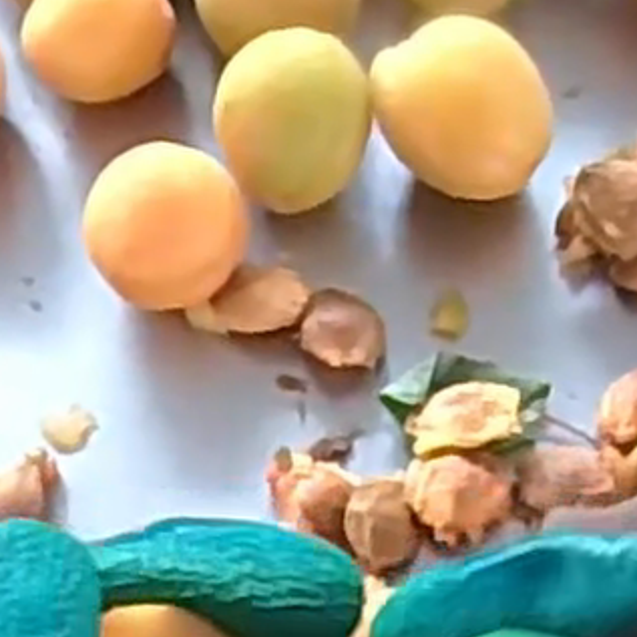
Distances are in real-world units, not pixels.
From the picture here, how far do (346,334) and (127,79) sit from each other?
4.32 inches

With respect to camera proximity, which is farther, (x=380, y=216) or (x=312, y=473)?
(x=380, y=216)

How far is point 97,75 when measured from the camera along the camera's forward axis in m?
0.421

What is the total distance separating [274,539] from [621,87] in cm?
26.0

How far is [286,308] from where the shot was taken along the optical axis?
38.0 centimetres

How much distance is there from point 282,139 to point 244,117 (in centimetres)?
1.2

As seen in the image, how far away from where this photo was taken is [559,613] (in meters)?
0.186

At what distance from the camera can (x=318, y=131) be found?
0.391m

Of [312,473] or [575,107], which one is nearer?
[312,473]

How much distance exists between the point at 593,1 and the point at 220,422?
17.8cm

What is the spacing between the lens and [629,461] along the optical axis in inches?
13.86

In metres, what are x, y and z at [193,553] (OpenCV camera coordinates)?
(-0.019, 0.035, 0.218)

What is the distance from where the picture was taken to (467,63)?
0.380m

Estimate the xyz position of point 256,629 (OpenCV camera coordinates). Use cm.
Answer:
(-0.9, 4.6, 21.5)

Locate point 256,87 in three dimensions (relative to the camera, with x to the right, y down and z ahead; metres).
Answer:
(-0.017, -0.062, 0.390)

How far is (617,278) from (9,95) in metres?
0.190

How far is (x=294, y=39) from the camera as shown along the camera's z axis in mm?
393

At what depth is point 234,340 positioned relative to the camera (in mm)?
392

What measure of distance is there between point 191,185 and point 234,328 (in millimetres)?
40

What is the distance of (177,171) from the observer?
37.6 centimetres
